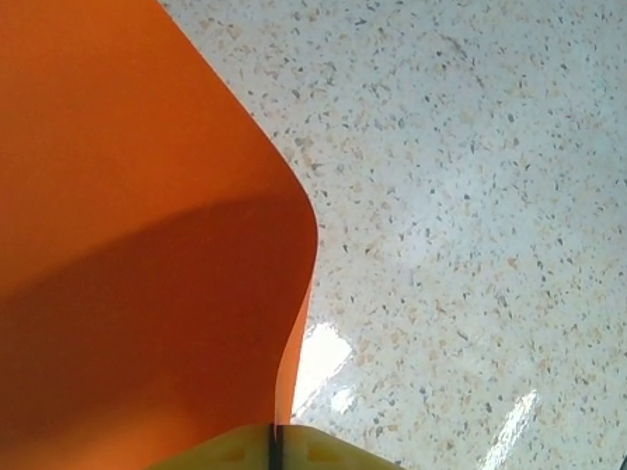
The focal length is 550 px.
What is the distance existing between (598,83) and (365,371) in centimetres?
19.6

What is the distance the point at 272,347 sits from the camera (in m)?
0.158

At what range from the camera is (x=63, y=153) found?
132 millimetres

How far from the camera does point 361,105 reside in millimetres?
193

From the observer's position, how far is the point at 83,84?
5.37 inches

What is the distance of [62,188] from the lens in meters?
0.130

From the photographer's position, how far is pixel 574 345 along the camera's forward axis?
242mm

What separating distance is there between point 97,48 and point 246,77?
4.6 cm

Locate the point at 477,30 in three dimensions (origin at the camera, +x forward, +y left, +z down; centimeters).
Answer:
(23.4, -6.7, -8.4)

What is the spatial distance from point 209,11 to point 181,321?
9.4cm

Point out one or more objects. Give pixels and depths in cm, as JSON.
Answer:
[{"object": "speckled desk", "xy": [494, 131], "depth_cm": 23.1}]

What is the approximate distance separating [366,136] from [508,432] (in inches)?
4.94

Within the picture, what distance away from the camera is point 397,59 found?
20.6cm

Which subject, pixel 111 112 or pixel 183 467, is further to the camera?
pixel 111 112

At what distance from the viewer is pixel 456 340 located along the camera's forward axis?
0.204 metres

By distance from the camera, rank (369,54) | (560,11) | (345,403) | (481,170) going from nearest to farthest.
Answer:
(345,403)
(369,54)
(481,170)
(560,11)

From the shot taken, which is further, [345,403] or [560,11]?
[560,11]

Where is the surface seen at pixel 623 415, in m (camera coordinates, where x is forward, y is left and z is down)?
(0.256, -0.141, 0.083)
